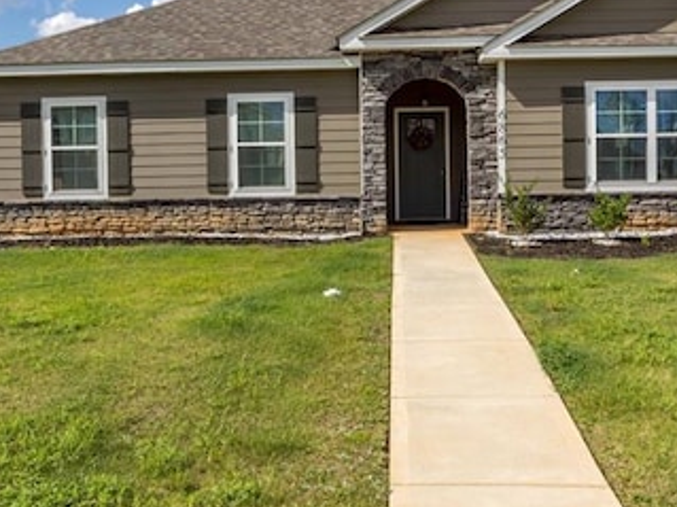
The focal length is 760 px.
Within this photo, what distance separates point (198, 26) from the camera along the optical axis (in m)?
13.9

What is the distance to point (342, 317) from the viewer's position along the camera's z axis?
683 cm

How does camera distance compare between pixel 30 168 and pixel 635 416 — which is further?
pixel 30 168

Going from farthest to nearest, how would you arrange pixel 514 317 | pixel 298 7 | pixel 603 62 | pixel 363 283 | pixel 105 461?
1. pixel 298 7
2. pixel 603 62
3. pixel 363 283
4. pixel 514 317
5. pixel 105 461

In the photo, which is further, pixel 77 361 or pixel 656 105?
pixel 656 105

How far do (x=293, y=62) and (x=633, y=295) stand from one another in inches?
283

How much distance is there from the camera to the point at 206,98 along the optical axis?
12971mm

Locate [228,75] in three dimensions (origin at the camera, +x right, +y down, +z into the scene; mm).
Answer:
(-1871, -3041, 12847)

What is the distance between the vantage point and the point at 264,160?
13.1 metres

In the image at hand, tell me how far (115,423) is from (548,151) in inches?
360

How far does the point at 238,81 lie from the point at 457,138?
411 cm

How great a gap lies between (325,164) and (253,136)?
4.36ft

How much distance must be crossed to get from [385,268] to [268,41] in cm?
562

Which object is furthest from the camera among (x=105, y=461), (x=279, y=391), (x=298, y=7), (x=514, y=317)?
(x=298, y=7)

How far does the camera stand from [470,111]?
12.2 m

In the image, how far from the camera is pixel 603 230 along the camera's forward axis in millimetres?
11692

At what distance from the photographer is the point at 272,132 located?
13.0 m

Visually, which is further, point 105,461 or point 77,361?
point 77,361

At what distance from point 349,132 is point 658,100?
499 centimetres

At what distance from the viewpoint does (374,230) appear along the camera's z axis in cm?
1266

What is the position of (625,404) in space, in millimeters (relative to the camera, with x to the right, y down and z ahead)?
(1722, 897, 4627)

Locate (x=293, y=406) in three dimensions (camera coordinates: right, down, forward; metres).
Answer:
(-0.26, 0.90, 4.63)

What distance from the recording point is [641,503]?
350 cm
